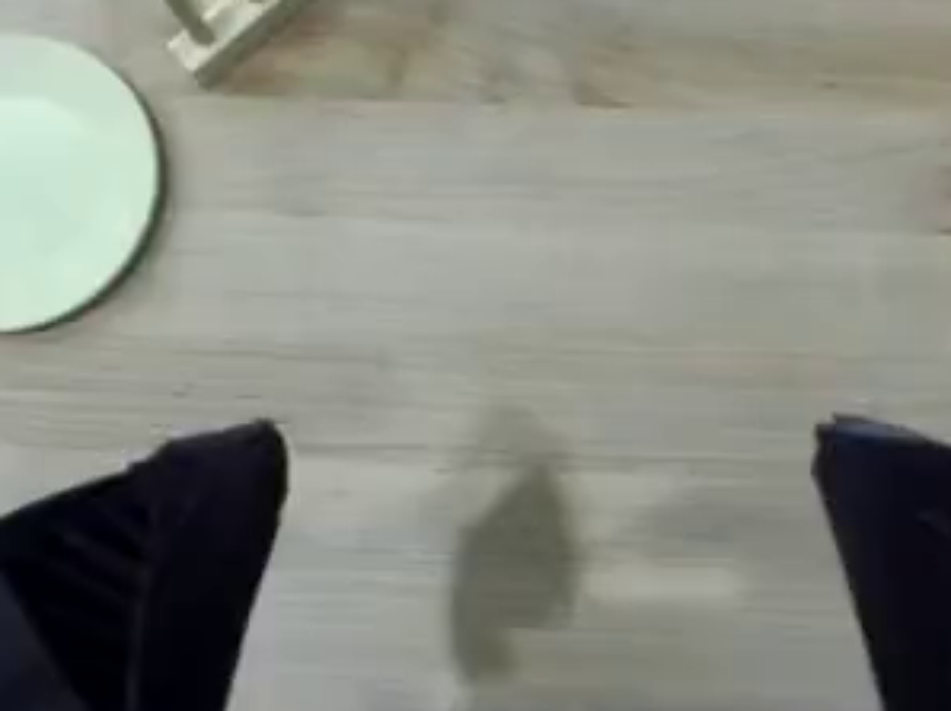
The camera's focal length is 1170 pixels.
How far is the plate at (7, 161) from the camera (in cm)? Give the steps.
Physical size ≈ 11.5 cm
Opposite edges: (6, 36), (6, 329)
Apparent size = 329 - 36 = 293 px
Distance from the camera = focal length × physical size / apparent size = 1170 × 11.5 / 293 = 45.9 cm
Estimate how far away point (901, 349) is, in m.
0.417
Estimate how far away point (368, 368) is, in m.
0.425
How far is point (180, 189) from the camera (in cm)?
43.9
